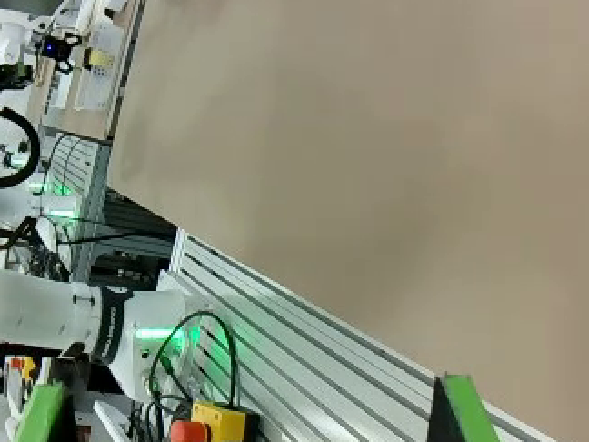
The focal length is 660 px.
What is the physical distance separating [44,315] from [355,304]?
2.072ft

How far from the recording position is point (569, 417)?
0.955 ft

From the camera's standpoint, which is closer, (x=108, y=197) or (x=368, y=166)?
(x=368, y=166)

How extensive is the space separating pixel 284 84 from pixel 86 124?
1671 millimetres

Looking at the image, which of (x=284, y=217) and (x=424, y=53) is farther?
(x=284, y=217)

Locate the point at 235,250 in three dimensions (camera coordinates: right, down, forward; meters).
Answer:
(-0.058, 0.029, 0.649)

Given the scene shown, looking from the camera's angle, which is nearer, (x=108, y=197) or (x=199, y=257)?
(x=199, y=257)

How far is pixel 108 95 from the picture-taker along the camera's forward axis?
1.953 meters

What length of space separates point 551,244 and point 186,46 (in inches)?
27.57

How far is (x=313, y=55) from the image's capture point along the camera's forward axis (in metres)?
0.576

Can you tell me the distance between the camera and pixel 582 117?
1.036 ft

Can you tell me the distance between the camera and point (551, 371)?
30.6 centimetres

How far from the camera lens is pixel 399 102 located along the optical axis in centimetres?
45.9

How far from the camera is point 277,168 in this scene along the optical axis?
1.978 feet

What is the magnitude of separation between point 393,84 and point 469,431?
380 millimetres

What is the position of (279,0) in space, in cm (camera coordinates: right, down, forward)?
(-1.3, -22.9, 66.2)

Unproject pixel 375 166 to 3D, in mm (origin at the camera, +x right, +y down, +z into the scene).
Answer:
(58, -39, 471)

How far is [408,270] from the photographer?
0.421m

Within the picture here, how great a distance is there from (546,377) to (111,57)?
1.891m

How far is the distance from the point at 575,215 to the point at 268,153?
357 millimetres

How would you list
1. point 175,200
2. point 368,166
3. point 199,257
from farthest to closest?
point 199,257 > point 175,200 > point 368,166

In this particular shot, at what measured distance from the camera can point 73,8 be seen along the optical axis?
8.649 ft

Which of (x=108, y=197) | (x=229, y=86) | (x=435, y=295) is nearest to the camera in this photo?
(x=435, y=295)
